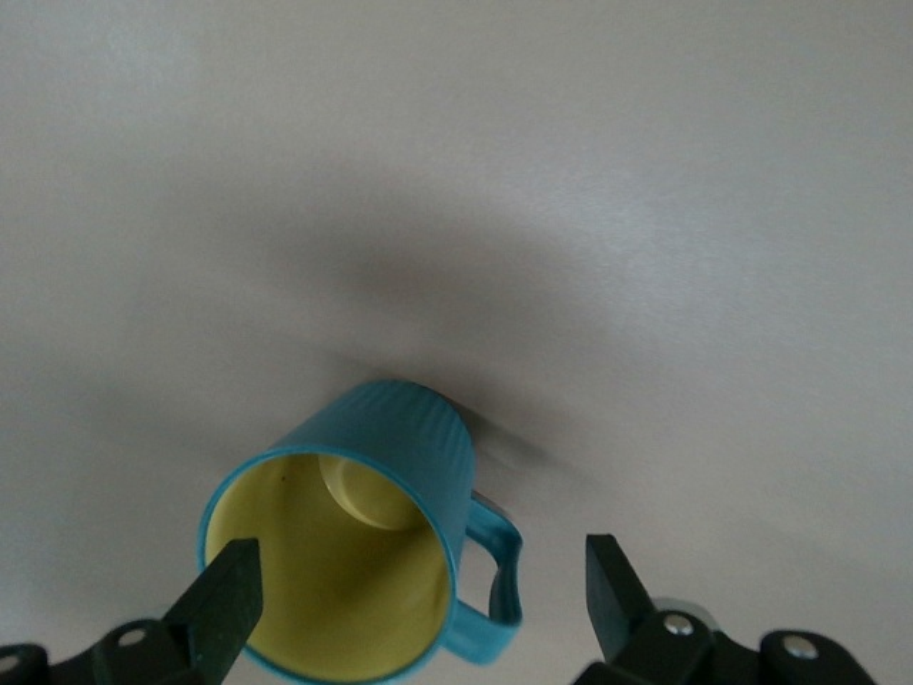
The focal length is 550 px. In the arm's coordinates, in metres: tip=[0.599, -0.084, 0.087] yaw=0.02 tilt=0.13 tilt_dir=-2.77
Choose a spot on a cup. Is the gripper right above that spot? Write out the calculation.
Cup: at (360, 505)
Where the gripper would land: (458, 443)
Error right in the image ~ -0.046 m
Error up in the image ~ -0.030 m
Image right, in the arm's axes = (cos(yaw), sin(yaw)) = (cos(0.02), sin(0.02)) = (1.000, 0.020)
Image up, in the arm's axes = (-sin(yaw), cos(yaw)) = (-0.020, 1.000)
Move = error right * image right + error up * image up = -0.046 * (1.000, 0.020) + (-0.030) * (-0.020, 1.000) = (-0.045, -0.031) m
Goal = tip + move = (0.599, -0.084) + (-0.045, -0.031) = (0.554, -0.115) m
Length of the move = sqrt((-0.045)**2 + (-0.031)**2) = 0.055 m
Lined up (within 0.02 m)? 0.055 >= 0.02, so no
